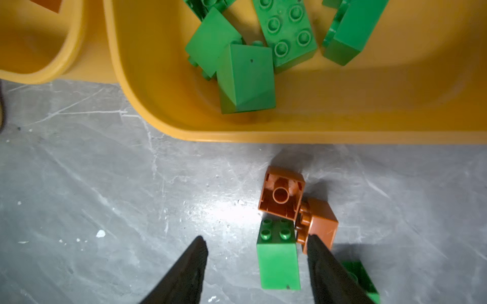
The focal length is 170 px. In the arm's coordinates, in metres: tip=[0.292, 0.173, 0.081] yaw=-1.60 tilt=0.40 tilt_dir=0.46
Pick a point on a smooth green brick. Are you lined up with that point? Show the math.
Smooth green brick: pixel (276, 241)
Spot straight below the gripper: (262, 204)
Error right in the picture ≈ 0.011 m
Error up in the picture ≈ -0.027 m
Picture right, in the arm's axes = (cos(yaw), sin(yaw)) = (cos(-1.60), sin(-1.60)) = (-0.029, -1.000)
Picture up, in the arm's axes = (-sin(yaw), cos(yaw)) = (1.000, -0.029)
Move = error right · picture right + error up · picture up = 0.011 · (-0.029, -1.000) + (-0.027) · (1.000, -0.029) = (-0.027, -0.010) m
Target = tip + move = (0.292, 0.173) + (-0.027, -0.010) = (0.265, 0.163) m
Length of the move = √((-0.027)² + (-0.010)²) = 0.029 m
Lined up (within 0.02 m)? 0.029 ≥ 0.02, so no
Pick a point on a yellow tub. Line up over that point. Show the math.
Yellow tub: pixel (408, 93)
Spot straight below the gripper: (262, 204)
Error right in the picture ≈ 0.108 m
Error up in the picture ≈ 0.082 m
Picture right, in the arm's axes = (cos(yaw), sin(yaw)) = (cos(-1.60), sin(-1.60)) = (-0.029, -1.000)
Picture up, in the arm's axes = (-sin(yaw), cos(yaw)) = (1.000, -0.029)
Move = error right · picture right + error up · picture up = 0.108 · (-0.029, -1.000) + 0.082 · (1.000, -0.029) = (0.079, -0.110) m
Target = tip + move = (0.292, 0.173) + (0.079, -0.110) = (0.371, 0.063) m
Length of the move = √(0.079² + (-0.110)²) = 0.135 m
Lined up to begin with (within 0.02 m)? 0.135 ≥ 0.02, so no
